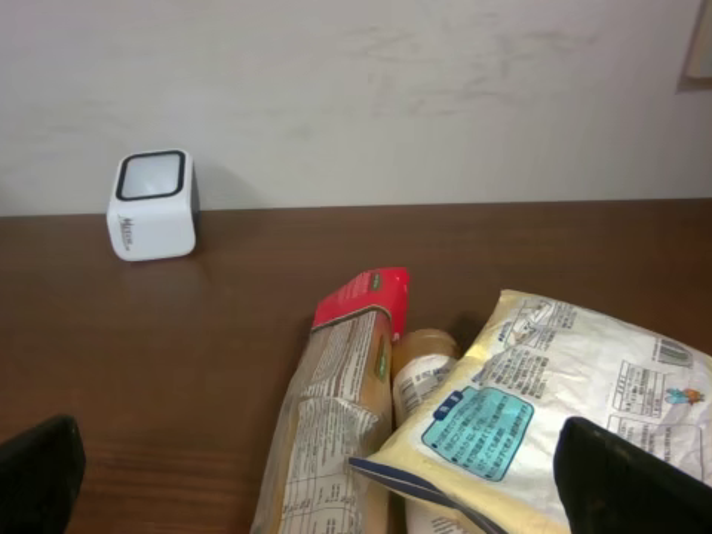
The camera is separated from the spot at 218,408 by 330 mm.
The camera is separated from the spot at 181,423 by 318 mm.
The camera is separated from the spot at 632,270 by 477 mm.
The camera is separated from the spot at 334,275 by 482 mm.
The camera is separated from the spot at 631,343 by 273 mm.
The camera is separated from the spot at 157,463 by 291 mm.
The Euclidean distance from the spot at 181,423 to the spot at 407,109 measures 419 mm.
